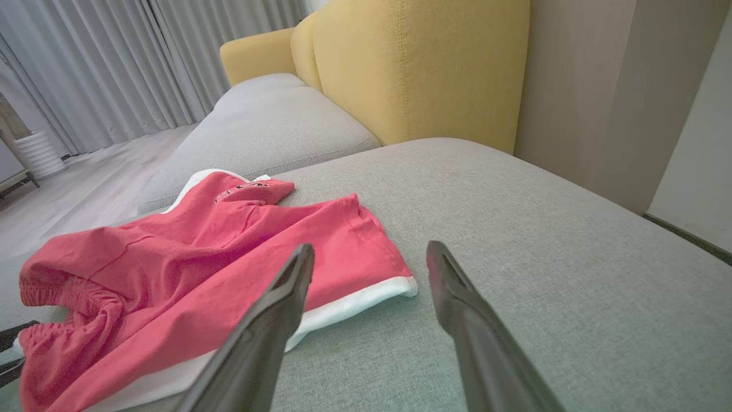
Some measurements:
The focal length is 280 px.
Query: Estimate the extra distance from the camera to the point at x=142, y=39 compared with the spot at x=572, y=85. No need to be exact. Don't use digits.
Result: two hundred thirteen centimetres
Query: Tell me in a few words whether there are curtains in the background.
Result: Yes, grey curtains
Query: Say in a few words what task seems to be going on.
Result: Picking up or folding clothing
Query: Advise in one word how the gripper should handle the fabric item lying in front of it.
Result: Gently
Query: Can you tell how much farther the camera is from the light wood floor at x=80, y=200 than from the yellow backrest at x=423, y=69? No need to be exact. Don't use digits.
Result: one hundred thirteen centimetres
